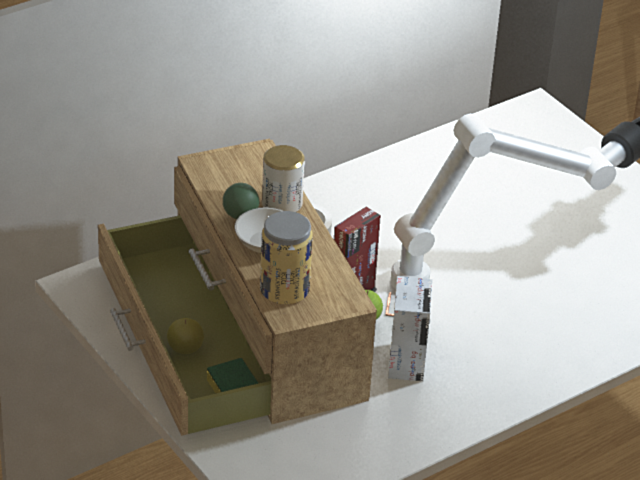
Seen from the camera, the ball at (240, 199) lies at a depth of 12 feet.
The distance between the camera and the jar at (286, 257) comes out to 11 feet.
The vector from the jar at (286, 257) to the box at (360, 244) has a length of 1 foot.
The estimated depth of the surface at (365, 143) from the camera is 14 feet.
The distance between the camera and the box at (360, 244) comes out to 12 feet.
